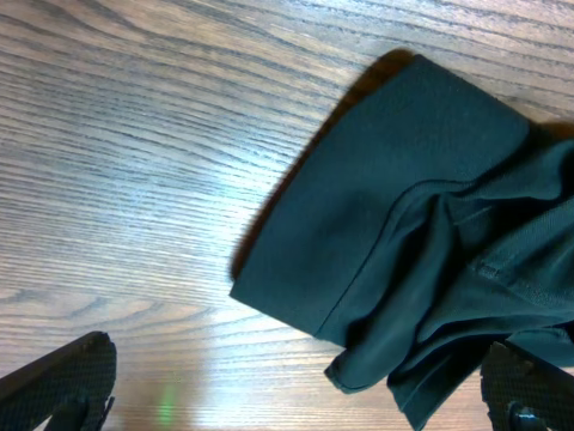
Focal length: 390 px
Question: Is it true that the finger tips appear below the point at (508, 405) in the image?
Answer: No.

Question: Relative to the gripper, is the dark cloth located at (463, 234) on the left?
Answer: no

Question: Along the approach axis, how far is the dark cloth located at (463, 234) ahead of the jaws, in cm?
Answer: Approx. 11 cm.

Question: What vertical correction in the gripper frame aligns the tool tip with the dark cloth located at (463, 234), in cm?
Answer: Down by 3 cm.

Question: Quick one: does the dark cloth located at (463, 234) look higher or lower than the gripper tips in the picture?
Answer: Higher.

